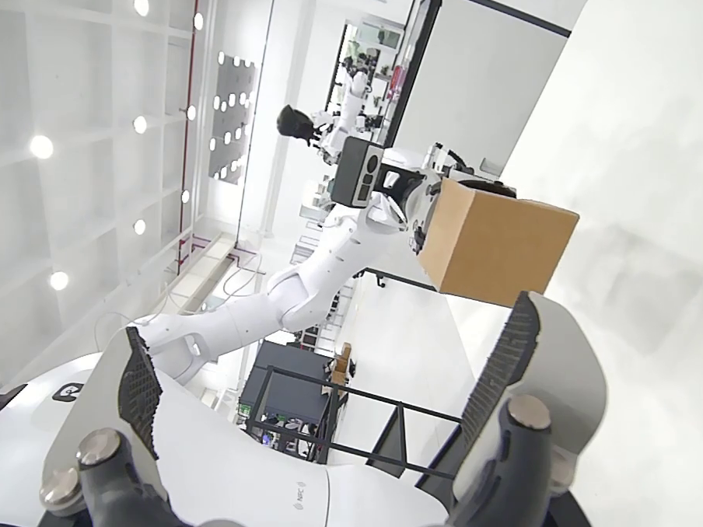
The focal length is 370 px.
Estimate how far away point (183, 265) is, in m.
6.273
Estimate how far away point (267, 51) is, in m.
5.681
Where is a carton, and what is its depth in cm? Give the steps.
Location: (498, 249)
Opposite edges: (482, 301), (508, 198)
Apparent size = sqrt((508 - 482)^2 + (301 - 198)^2) = 106 px
Physical size: about 7.9 cm
Depth = focal length * physical size / apparent size = 370 * 7.9 / 106 = 27.6 cm
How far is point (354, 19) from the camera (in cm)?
542.2
